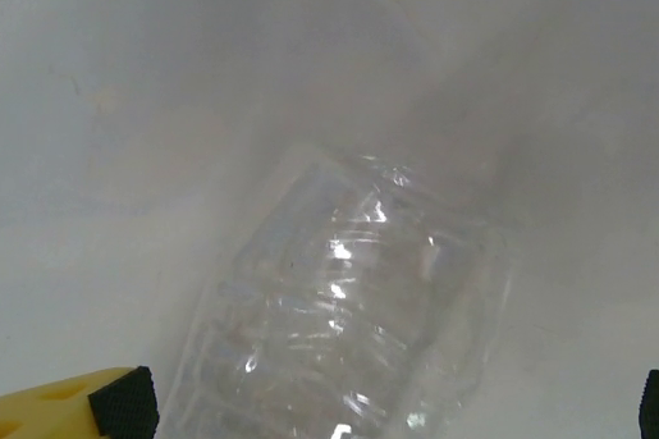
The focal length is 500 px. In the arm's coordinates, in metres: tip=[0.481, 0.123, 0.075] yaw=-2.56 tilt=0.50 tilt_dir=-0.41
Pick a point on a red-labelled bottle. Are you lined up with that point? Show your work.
Red-labelled bottle: at (344, 357)
Where the gripper would land: (453, 321)
Offset right in the picture ≈ -0.035 m
Offset up in the picture ≈ -0.014 m
Picture right, in the arm's axes = (cos(yaw), sin(yaw)) = (cos(-2.56), sin(-2.56)) = (-0.836, -0.549)
Picture up, in the arm's axes = (-sin(yaw), cos(yaw)) = (0.549, -0.836)
Move = offset right · picture right + offset up · picture up = -0.035 · (-0.836, -0.549) + (-0.014) · (0.549, -0.836) = (0.022, 0.031) m
New position = tip + move = (0.481, 0.123) + (0.022, 0.031) = (0.503, 0.154) m
Length of the move = √(0.022² + 0.031²) = 0.038 m
Lined up (within 0.02 m)? 0.038 ≥ 0.02, so no
